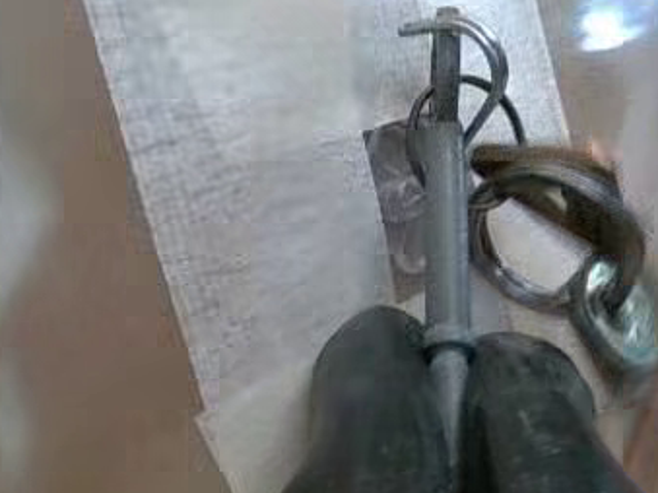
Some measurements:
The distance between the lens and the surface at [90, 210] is 0.082 meters.
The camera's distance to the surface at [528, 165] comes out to 0.123 meters.
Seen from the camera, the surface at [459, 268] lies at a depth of 0.105 meters.
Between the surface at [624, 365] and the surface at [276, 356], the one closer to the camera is the surface at [276, 356].
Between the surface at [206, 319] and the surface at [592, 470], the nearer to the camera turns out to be the surface at [592, 470].
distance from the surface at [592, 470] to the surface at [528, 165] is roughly 0.067 meters
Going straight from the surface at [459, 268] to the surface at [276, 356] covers 0.028 meters.
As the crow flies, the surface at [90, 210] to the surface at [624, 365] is 0.110 meters.
